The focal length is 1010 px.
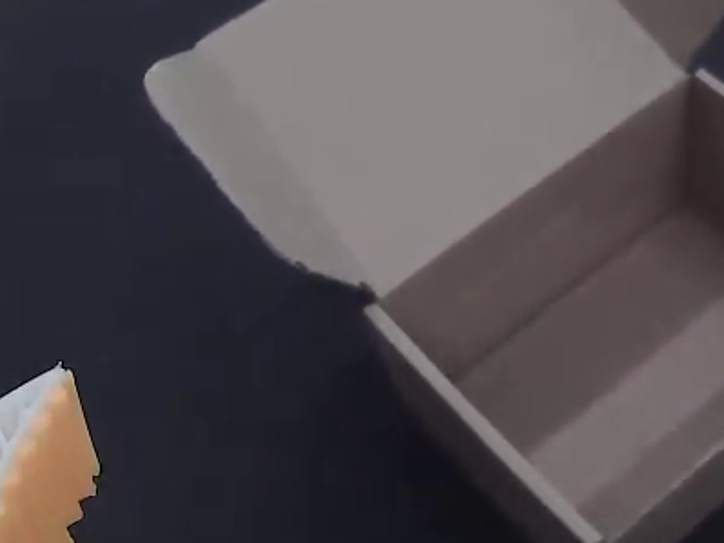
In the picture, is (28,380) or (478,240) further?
(28,380)

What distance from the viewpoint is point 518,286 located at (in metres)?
0.416

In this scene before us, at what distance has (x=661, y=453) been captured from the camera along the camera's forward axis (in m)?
0.397

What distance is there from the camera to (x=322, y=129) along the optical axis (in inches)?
14.81

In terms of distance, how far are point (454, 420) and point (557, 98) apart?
135 mm

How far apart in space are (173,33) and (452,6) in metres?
0.272

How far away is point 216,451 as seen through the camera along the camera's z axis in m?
0.446

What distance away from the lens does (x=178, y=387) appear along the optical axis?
0.468 metres

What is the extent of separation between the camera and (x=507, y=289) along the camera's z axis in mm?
414

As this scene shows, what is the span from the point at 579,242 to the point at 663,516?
14.4cm

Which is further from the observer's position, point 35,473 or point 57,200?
point 57,200

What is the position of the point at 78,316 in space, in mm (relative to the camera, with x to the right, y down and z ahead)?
(-150, 25, 504)

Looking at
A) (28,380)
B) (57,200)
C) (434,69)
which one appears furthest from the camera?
(57,200)

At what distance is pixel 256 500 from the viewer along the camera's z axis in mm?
429

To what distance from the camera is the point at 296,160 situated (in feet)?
1.219

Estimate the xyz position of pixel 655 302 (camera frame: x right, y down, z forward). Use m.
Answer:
(0.132, 0.014, 0.436)

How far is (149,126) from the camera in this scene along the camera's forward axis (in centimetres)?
57.0

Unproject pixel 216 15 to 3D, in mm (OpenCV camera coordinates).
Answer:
(-95, -161, 612)

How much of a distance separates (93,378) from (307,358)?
113 millimetres

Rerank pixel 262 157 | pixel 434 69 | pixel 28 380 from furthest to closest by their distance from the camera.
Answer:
pixel 28 380 > pixel 434 69 > pixel 262 157

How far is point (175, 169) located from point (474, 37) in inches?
8.56

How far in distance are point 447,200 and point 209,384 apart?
0.161m

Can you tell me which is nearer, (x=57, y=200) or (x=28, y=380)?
(x=28, y=380)
